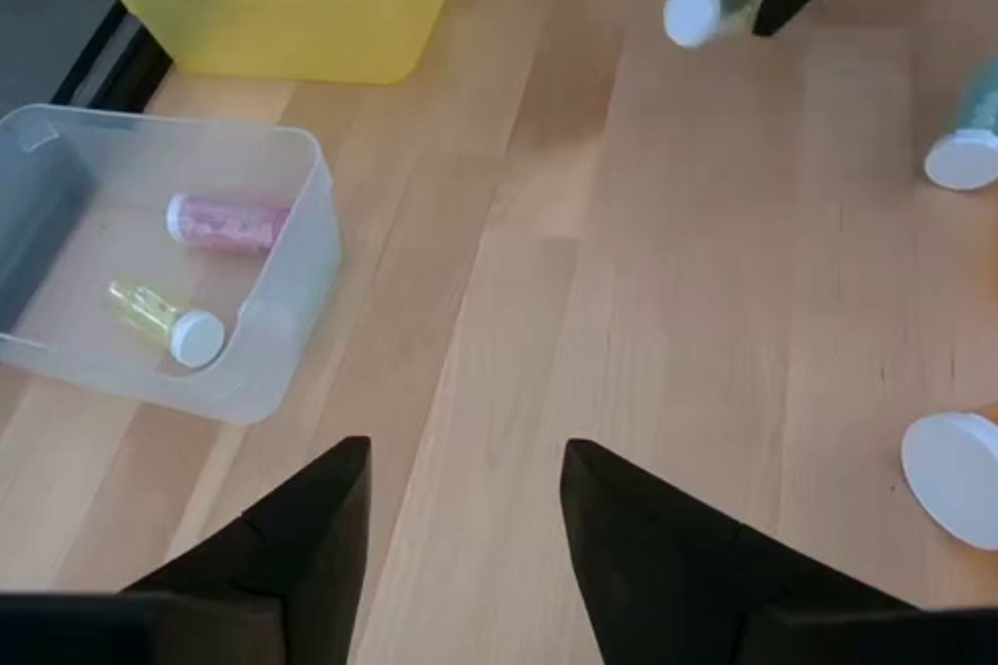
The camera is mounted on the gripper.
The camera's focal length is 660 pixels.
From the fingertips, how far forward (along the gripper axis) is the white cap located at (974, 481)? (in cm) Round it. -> approximately 9 cm
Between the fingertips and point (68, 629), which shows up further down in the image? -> point (68, 629)
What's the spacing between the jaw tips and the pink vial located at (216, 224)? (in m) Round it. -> approximately 0.27 m
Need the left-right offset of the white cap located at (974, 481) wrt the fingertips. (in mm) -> 173 mm right
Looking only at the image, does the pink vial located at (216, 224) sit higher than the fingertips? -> yes
